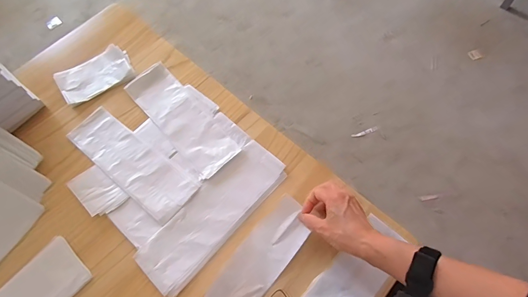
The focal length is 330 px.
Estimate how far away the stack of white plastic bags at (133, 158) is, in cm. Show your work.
Edges: (85, 119), (182, 205)
Physical span ≈ 21.6 cm
Apparent span = sqrt((182 - 85)^2 + (205 - 119)^2) = 130 px
Depth = focal length * physical span / apparent span = 330 * 21.6 / 130 = 54.8 cm
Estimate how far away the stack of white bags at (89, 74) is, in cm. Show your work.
Edges: (60, 92), (129, 57)
Physical span ≈ 14.6 cm
Apparent span = sqrt((129 - 60)^2 + (92 - 57)^2) = 77 px
Depth = focal length * physical span / apparent span = 330 * 14.6 / 77 = 62.6 cm
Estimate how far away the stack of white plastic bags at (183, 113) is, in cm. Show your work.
Edges: (143, 72), (223, 165)
Physical span ≈ 21.8 cm
Apparent span = sqrt((223 - 143)^2 + (165 - 72)^2) = 123 px
Depth = focal length * physical span / apparent span = 330 * 21.8 / 123 = 58.5 cm
